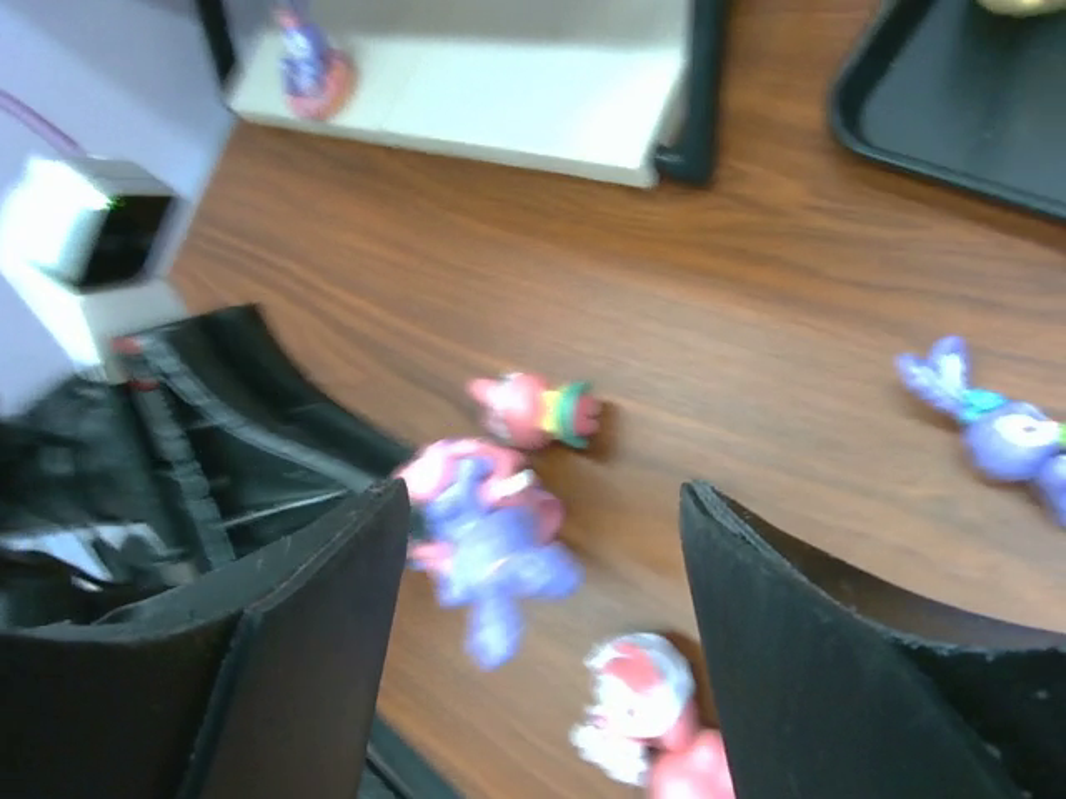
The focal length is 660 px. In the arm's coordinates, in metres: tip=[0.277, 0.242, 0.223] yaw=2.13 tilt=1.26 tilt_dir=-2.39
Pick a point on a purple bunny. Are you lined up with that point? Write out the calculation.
Purple bunny: at (1016, 445)
Spot straight below the gripper: (755, 564)
Offset right in the picture: about 0.111 m
Offset up in the picture: about 0.037 m
Picture right, in the arm's axes = (cos(yaw), sin(yaw)) = (cos(2.13), sin(2.13)) = (-0.531, 0.848)
Picture up, in the arm's axes = (-sin(yaw), cos(yaw)) = (-0.848, -0.531)
Move = offset right * picture right + offset up * picture up = 0.111 * (-0.531, 0.848) + 0.037 * (-0.848, -0.531) = (-0.090, 0.074) m
Goal = tip + move = (0.277, 0.242) + (-0.090, 0.074) = (0.187, 0.316) m
Length of the move = sqrt((-0.090)^2 + 0.074^2) = 0.117 m
Lined up (within 0.02 m)? 0.117 >= 0.02, so no
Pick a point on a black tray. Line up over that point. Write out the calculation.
Black tray: at (950, 95)
Spot straight below the gripper: (755, 564)
Offset right in the picture: about 0.122 m
Offset up in the picture: about 0.219 m
Picture right, in the arm's axes = (cos(yaw), sin(yaw)) = (cos(2.13), sin(2.13)) = (-0.531, 0.848)
Picture up, in the arm's axes = (-sin(yaw), cos(yaw)) = (-0.848, -0.531)
Move = offset right * picture right + offset up * picture up = 0.122 * (-0.531, 0.848) + 0.219 * (-0.848, -0.531) = (-0.250, -0.013) m
Goal = tip + move = (0.277, 0.242) + (-0.250, -0.013) = (0.027, 0.229) m
Length of the move = sqrt((-0.250)^2 + (-0.013)^2) = 0.250 m
Already lined up (within 0.02 m)? 0.250 >= 0.02, so no
